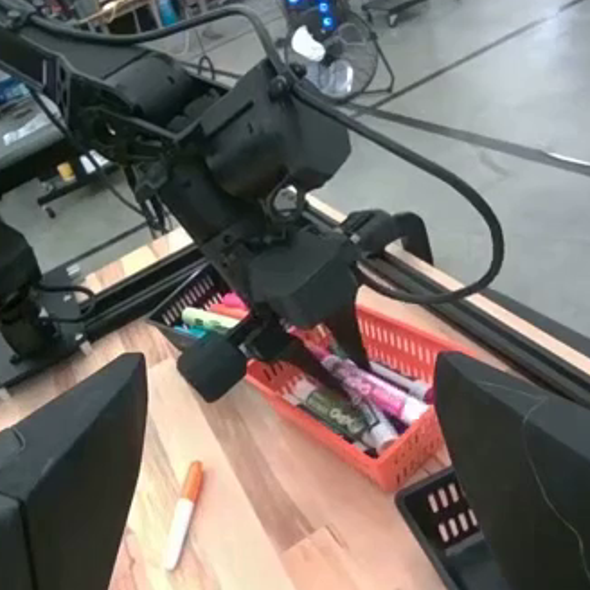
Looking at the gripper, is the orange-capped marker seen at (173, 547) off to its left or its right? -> left
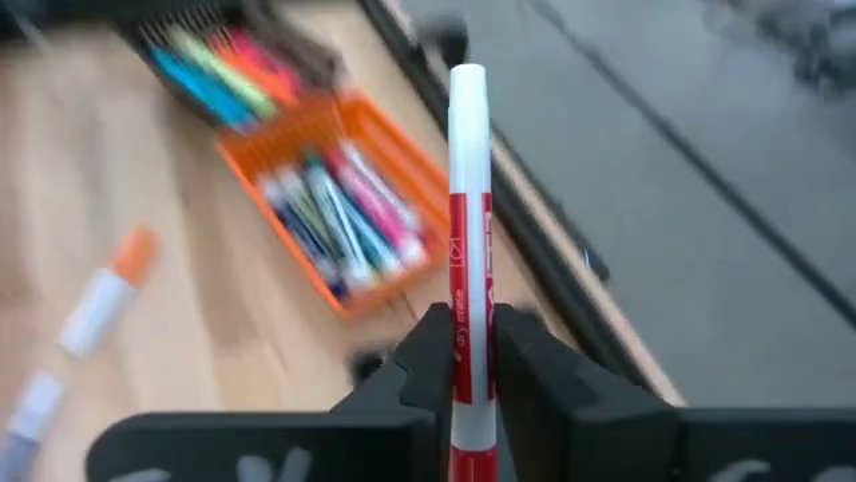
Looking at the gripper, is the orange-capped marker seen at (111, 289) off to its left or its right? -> left
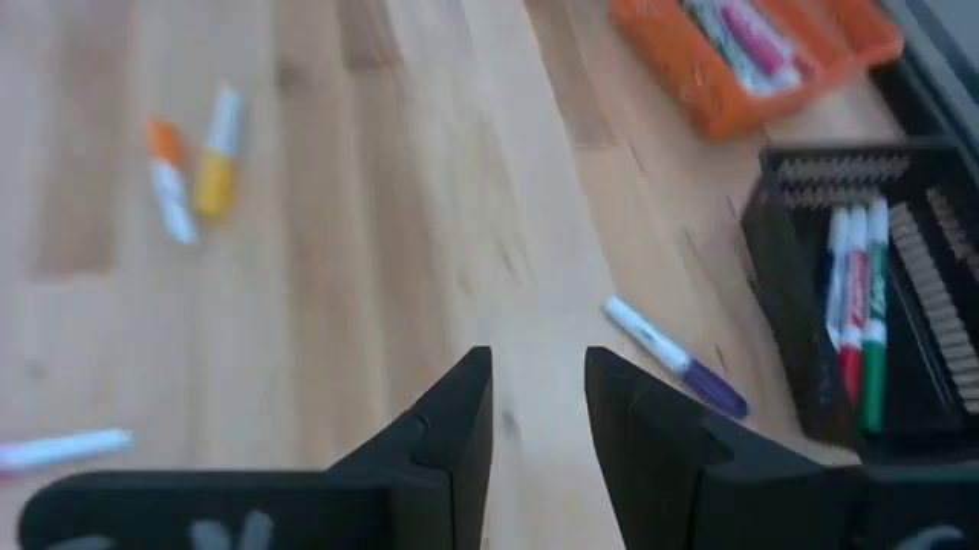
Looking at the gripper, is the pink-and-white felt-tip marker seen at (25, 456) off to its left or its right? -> left
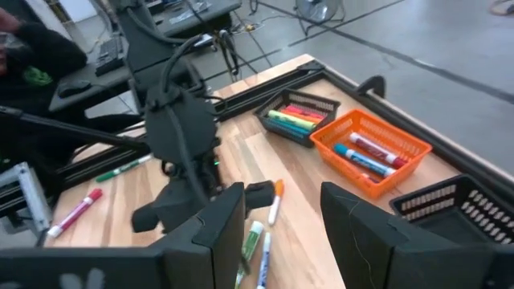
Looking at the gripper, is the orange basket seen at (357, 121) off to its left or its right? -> right
